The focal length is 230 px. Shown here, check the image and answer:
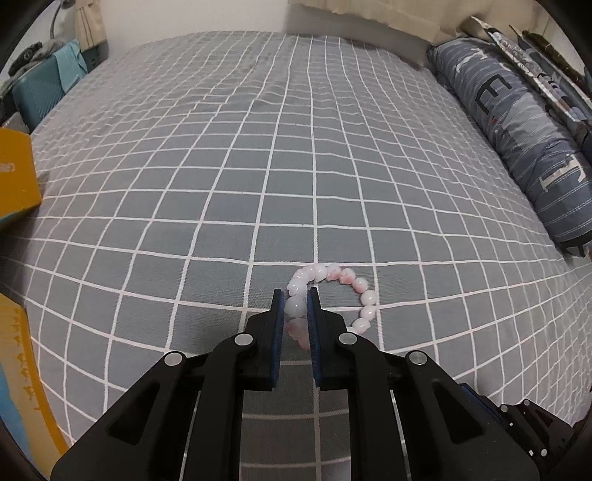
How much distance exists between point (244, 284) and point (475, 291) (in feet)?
0.73

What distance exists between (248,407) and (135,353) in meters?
0.09

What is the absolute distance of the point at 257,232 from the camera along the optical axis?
18.6cm

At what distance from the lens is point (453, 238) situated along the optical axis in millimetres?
214

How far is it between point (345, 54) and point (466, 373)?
2.683ft

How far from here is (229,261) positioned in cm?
16.7

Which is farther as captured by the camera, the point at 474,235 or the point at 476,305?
the point at 474,235

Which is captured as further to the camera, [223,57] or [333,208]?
[223,57]

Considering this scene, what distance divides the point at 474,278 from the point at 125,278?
0.33 m

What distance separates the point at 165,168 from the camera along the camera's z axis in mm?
217

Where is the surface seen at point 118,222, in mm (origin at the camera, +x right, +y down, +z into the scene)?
(-169, -19, 170)

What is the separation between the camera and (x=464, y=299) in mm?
170

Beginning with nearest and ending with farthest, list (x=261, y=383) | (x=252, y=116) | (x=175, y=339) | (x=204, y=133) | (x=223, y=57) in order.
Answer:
(x=261, y=383) → (x=175, y=339) → (x=204, y=133) → (x=252, y=116) → (x=223, y=57)

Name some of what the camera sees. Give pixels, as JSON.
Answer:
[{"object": "pink bead bracelet", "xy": [365, 300]}, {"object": "blue bolster", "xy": [518, 122]}]

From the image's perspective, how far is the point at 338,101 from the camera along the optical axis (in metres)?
0.37

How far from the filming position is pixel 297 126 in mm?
294

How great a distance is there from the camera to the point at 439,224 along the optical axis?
222mm

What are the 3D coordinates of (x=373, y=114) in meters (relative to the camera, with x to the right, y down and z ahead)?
(0.151, -0.246, 0.367)
